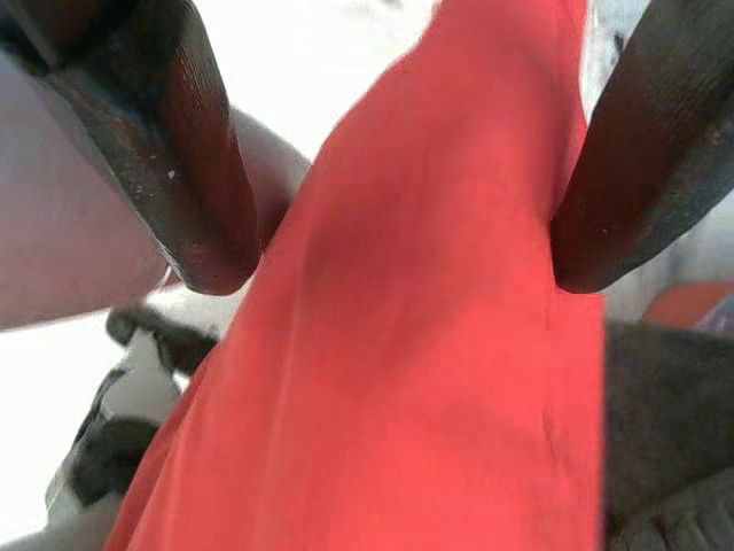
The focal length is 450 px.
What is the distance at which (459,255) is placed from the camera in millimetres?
83

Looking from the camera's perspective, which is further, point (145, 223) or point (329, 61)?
point (329, 61)

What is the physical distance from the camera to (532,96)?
0.10m

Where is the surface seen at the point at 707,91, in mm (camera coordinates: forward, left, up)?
(53, -40, 23)

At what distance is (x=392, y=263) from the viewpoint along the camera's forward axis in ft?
0.28

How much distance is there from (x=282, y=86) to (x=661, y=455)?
0.59 m

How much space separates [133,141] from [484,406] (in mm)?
63

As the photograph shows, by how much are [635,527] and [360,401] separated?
12.61 inches

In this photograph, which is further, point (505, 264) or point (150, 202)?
point (505, 264)

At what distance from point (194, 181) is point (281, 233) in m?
0.04

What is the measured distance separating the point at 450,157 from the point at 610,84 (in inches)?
1.24

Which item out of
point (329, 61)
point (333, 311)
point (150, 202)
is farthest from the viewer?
point (329, 61)

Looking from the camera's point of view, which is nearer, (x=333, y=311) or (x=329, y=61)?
(x=333, y=311)

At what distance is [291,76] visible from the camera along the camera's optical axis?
61.7cm

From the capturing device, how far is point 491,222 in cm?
8.6

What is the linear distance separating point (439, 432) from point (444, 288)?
0.96 inches

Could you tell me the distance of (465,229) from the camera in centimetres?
8.5

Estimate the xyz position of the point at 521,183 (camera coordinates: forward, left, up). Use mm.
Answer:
(90, -30, 20)

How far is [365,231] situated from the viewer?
9.0cm

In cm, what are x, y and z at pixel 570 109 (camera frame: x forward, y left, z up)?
(10.7, -4.8, 4.1)

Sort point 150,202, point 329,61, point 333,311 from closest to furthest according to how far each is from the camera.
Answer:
point 150,202, point 333,311, point 329,61

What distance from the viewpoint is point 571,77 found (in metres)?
0.12

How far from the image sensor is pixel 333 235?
91 mm
